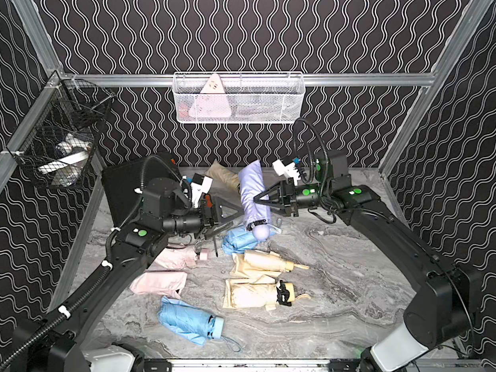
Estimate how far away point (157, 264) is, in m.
0.932
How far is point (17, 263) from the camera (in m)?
0.773
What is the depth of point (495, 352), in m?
0.727
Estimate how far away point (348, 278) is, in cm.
92.8
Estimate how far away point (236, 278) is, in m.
0.928
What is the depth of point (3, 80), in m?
0.726
